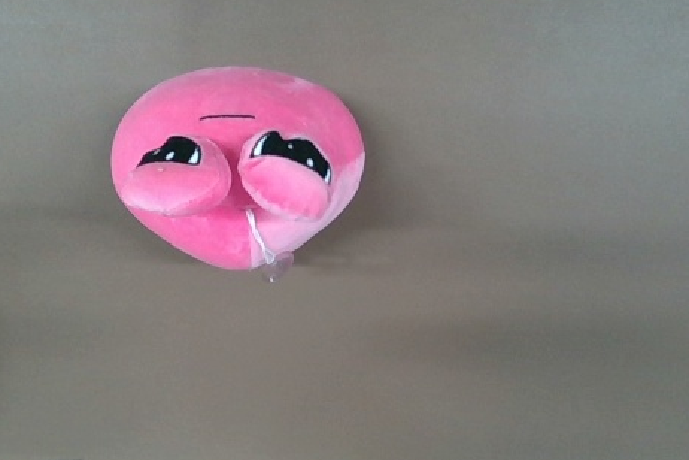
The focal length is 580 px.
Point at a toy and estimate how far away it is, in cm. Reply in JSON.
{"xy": [237, 162], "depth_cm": 34.8}
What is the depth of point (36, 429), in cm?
58.5
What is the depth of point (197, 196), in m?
0.308
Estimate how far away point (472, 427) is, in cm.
57.2
